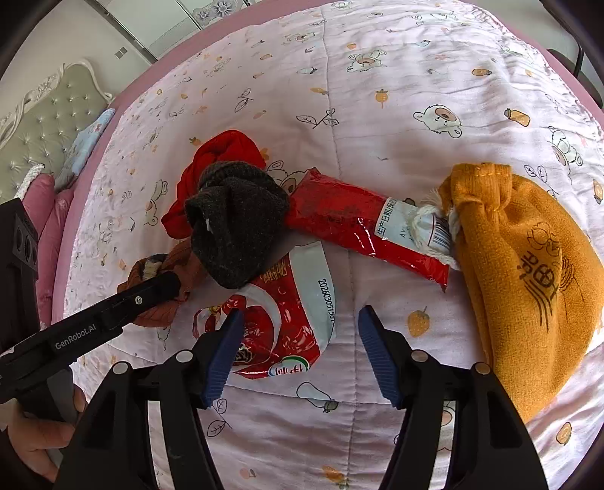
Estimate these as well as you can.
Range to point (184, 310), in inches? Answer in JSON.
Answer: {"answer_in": 6.6}
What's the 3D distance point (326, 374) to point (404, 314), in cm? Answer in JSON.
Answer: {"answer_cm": 5.5}
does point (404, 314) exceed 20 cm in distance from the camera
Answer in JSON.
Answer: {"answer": false}
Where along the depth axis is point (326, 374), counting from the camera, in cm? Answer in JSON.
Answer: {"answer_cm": 11.9}
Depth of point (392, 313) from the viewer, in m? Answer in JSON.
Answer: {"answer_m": 0.113}
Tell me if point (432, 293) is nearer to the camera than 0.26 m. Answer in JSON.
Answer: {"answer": true}
